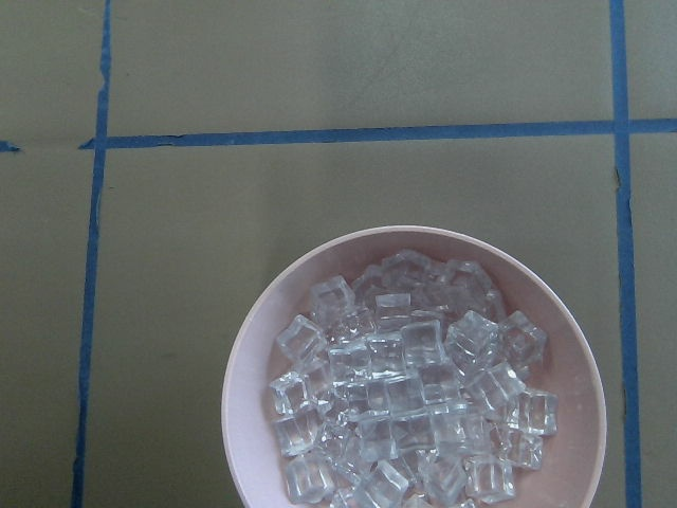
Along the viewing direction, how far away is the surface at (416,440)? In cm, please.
approximately 29.9 centimeters
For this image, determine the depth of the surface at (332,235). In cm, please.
approximately 37.4 centimeters
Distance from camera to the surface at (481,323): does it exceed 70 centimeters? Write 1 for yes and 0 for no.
0
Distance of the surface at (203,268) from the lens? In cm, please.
approximately 38.6 centimeters
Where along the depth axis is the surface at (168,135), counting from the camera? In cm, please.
approximately 39.9 centimeters
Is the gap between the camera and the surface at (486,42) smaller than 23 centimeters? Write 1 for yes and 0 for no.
0
